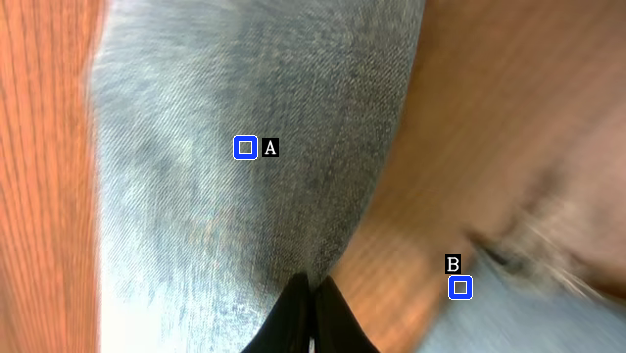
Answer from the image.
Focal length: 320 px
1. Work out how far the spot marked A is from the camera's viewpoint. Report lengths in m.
0.127 metres.
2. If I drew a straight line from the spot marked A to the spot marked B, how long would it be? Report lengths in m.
0.101 metres.
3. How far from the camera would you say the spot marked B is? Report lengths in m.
0.123 metres.
